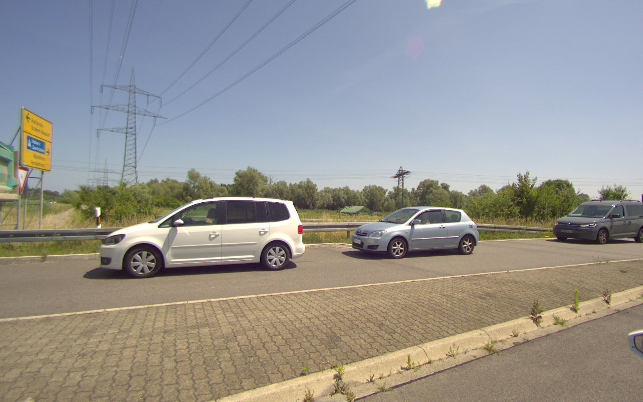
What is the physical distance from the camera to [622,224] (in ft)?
47.4

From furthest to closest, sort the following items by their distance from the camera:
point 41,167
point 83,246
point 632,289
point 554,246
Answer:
point 554,246 > point 41,167 > point 83,246 > point 632,289

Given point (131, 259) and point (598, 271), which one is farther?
point (598, 271)

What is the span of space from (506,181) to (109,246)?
1211 inches

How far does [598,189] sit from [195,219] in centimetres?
3911

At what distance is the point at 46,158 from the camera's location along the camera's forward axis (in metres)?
11.1

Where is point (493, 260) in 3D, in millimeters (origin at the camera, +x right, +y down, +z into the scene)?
(4574, 1480, 8919)

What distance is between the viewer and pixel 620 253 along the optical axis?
10453mm

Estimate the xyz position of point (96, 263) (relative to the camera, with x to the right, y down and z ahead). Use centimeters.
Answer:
(-532, 134, 771)

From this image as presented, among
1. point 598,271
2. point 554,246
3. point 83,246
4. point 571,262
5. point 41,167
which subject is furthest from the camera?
point 554,246

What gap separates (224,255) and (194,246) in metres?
0.64

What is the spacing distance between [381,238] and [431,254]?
1632 millimetres

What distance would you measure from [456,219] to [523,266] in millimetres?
2764

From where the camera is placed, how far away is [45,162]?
1072cm

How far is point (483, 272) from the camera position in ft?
22.7

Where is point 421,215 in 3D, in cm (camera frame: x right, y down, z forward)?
(305, 36, 1028)

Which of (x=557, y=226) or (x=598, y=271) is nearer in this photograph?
(x=598, y=271)

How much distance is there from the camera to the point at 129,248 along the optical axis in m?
6.46

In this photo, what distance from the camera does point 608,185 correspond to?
104ft

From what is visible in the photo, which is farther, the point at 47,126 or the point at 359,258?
the point at 47,126

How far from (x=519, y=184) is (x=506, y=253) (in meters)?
21.4

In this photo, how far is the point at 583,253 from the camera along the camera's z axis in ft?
33.9

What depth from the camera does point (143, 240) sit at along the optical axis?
647cm
